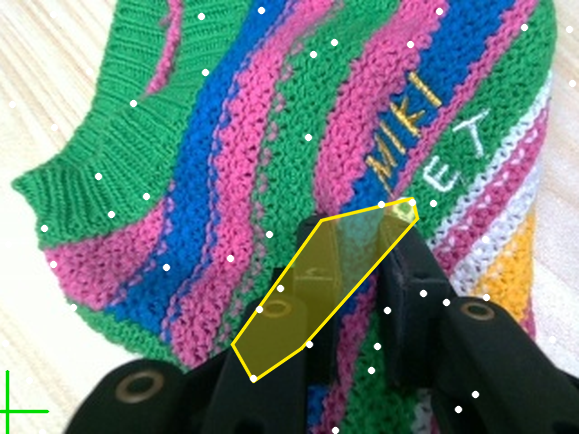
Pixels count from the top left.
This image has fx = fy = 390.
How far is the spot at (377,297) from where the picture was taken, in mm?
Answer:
About 87 millimetres.
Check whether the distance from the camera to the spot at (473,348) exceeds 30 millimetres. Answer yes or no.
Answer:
yes
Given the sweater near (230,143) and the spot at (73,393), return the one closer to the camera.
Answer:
The sweater near (230,143) is nearer.
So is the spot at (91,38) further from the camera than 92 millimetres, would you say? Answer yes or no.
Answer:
yes
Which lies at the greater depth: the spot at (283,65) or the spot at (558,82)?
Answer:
The spot at (558,82), it's more distant.
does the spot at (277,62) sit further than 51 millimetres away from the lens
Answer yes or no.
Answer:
yes
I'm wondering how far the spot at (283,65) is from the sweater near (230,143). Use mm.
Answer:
It's about 22 millimetres.
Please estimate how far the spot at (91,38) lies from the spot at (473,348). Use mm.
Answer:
About 153 millimetres apart.
